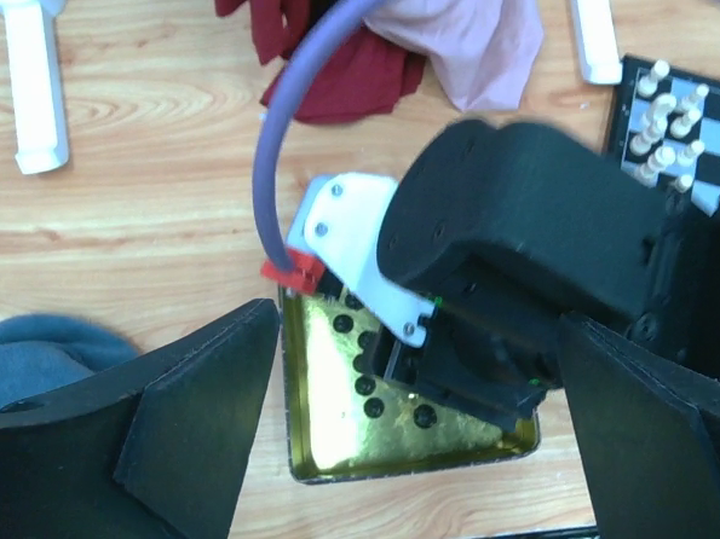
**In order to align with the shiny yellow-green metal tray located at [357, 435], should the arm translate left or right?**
Left.

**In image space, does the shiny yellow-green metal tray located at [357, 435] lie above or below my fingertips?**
Below.

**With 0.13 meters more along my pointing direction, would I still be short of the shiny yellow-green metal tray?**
No.

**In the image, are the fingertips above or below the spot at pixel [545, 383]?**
Above.

